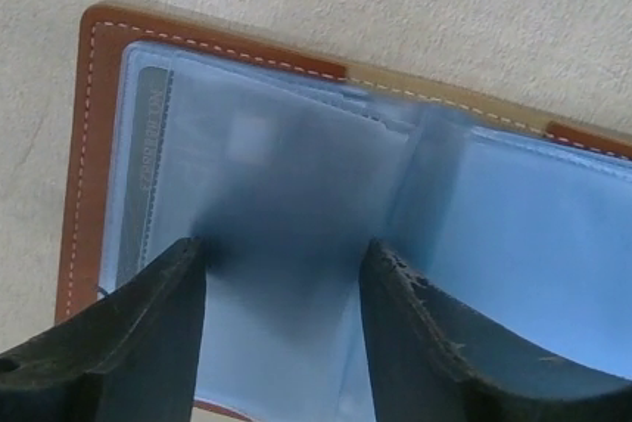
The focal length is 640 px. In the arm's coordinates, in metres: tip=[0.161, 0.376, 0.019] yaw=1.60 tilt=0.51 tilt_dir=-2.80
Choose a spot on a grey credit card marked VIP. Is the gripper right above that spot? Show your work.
Grey credit card marked VIP: at (148, 127)
Spot straight below the gripper: (285, 256)
Error right in the image ~ -0.032 m
Error up in the image ~ 0.030 m
Image right, in the arm's axes = (cos(yaw), sin(yaw)) = (cos(1.60), sin(1.60)) = (-0.029, 1.000)
Image up, in the arm's axes = (-sin(yaw), cos(yaw)) = (-1.000, -0.029)
Move = error right * image right + error up * image up = -0.032 * (-0.029, 1.000) + 0.030 * (-1.000, -0.029) = (-0.029, -0.033) m
Target = tip + move = (0.161, 0.376) + (-0.029, -0.033) = (0.132, 0.343) m
Length of the move = sqrt((-0.029)**2 + (-0.033)**2) = 0.044 m
Lined up (within 0.02 m)? 0.044 >= 0.02, so no
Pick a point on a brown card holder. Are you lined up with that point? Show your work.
Brown card holder: at (117, 27)
Spot straight below the gripper: (285, 256)
Error right in the image ~ -0.038 m
Error up in the image ~ 0.052 m
Image right, in the arm's axes = (cos(yaw), sin(yaw)) = (cos(1.60), sin(1.60)) = (-0.029, 1.000)
Image up, in the arm's axes = (-sin(yaw), cos(yaw)) = (-1.000, -0.029)
Move = error right * image right + error up * image up = -0.038 * (-0.029, 1.000) + 0.052 * (-1.000, -0.029) = (-0.051, -0.040) m
Target = tip + move = (0.161, 0.376) + (-0.051, -0.040) = (0.110, 0.336) m
Length of the move = sqrt((-0.051)**2 + (-0.040)**2) = 0.065 m
Lined up (within 0.02 m)? 0.065 >= 0.02, so no
